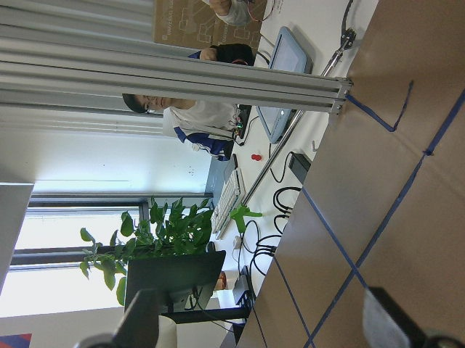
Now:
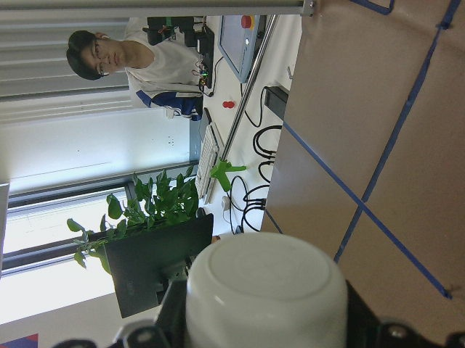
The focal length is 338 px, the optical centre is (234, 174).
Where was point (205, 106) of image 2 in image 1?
[234, 152]
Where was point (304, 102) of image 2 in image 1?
[321, 176]
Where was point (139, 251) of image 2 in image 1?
[156, 272]
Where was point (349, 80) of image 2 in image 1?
[358, 170]
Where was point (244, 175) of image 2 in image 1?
[259, 221]
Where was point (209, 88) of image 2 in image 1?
[241, 138]
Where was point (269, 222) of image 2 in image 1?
[275, 269]
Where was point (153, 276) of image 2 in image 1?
[162, 298]
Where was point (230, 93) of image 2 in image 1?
[259, 148]
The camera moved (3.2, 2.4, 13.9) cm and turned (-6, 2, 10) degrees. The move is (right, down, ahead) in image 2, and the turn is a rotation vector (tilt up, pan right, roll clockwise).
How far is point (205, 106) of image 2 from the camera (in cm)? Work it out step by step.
Same point in image 1: (234, 152)
Lens distortion: small
With the camera's turn undone = (234, 152) rotated by (6, -2, -10) degrees = (215, 118)
Shift in y = 118 - 106 = 12 px
Pixels from centre = 118 - 174 = -56 px
Depth = (focal length * move down - pixels from centre * move ahead) / shift = (338 * 2.4 - (-56) * 13.9) / 12 = (811.2 - (-778.4)) / 12 = 1589.6 / 12 = 132.5 cm
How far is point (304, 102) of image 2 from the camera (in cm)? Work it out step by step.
Same point in image 1: (321, 176)
Lens distortion: small
With the camera's turn undone = (321, 176) rotated by (6, -2, -10) degrees = (305, 127)
Shift in y = 127 - 102 = 25 px
Pixels from centre = 127 - 174 = -47 px
Depth = (focal length * move down - pixels from centre * move ahead) / shift = (338 * 2.4 - (-47) * 13.9) / 25 = (811.2 - (-653.3)) / 25 = 1464.5 / 25 = 58.6 cm
